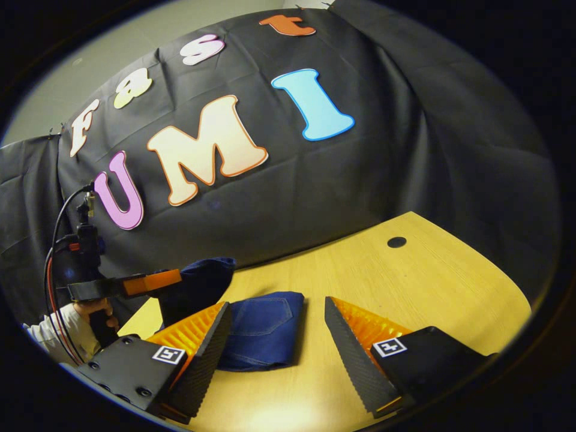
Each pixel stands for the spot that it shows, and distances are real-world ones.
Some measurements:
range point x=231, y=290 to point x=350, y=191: 19.8 inches
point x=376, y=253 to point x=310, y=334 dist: 11.2 inches
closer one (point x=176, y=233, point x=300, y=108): Point x=300, y=108
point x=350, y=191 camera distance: 21.8 inches
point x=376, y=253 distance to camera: 18.0 inches
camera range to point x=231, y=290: 21.1 inches
